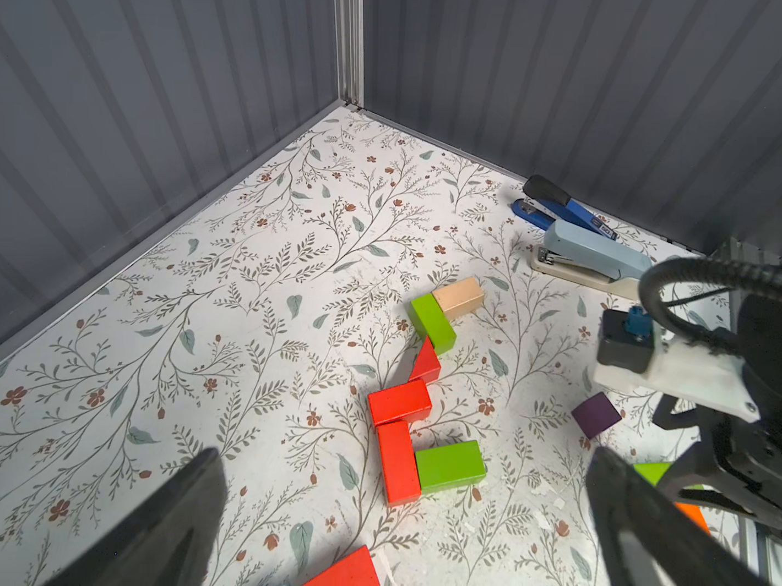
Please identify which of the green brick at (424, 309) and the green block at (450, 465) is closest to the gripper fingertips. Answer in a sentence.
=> That's the green block.
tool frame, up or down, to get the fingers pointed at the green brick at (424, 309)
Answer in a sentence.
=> Go down.
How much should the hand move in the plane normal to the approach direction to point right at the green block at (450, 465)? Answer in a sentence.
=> Go 41 mm right and 220 mm down.
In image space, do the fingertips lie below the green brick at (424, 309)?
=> Yes.
